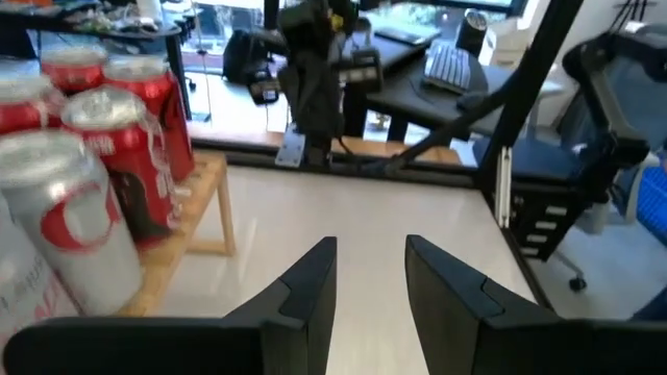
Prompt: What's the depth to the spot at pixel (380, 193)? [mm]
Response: 685 millimetres

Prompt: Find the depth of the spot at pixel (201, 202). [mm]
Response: 356 millimetres

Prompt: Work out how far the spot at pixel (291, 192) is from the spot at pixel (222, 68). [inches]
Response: 114.5 inches

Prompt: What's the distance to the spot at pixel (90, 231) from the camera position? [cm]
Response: 19.9 centimetres

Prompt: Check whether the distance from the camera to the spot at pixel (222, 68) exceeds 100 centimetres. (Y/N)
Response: Y

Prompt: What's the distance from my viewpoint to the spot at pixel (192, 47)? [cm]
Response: 293.6 centimetres

